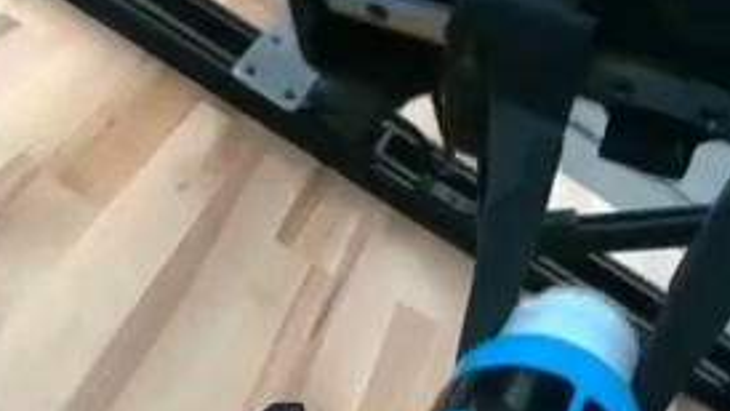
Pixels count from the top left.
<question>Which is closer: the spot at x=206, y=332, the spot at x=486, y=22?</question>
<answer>spot at x=486, y=22</answer>
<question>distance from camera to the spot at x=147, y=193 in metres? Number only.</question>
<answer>0.498</answer>
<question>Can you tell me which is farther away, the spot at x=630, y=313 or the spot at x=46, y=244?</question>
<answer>spot at x=630, y=313</answer>
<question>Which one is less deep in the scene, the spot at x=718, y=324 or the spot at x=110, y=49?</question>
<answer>spot at x=718, y=324</answer>
